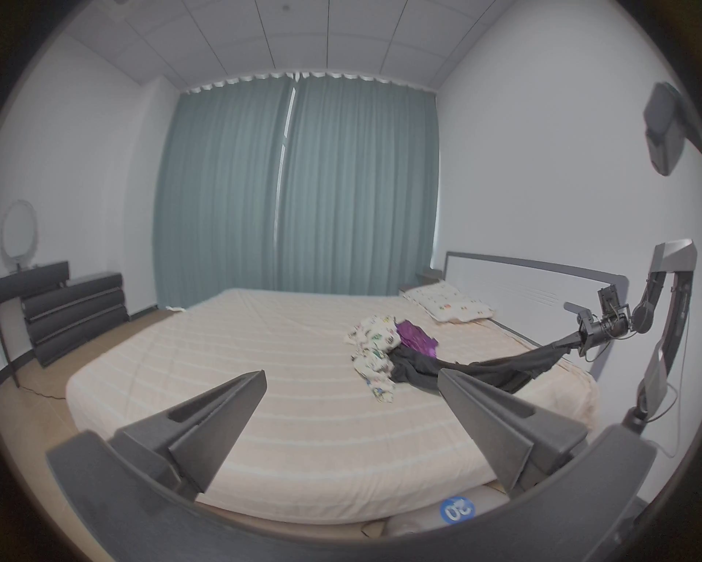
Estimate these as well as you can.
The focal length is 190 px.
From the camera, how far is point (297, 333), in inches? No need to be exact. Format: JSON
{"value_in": 34}
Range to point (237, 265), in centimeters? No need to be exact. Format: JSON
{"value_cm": 183}
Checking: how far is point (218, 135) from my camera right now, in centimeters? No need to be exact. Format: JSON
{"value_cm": 152}
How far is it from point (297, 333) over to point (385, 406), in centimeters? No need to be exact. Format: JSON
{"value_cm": 54}
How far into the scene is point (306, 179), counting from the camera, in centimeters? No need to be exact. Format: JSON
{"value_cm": 174}
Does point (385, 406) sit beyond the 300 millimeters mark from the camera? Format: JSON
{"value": true}
